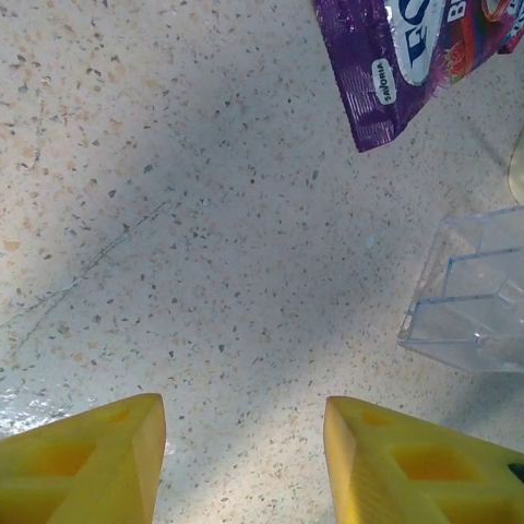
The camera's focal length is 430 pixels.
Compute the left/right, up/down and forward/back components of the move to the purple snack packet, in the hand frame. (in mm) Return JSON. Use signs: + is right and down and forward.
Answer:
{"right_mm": 77, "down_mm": -70, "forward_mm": 175}
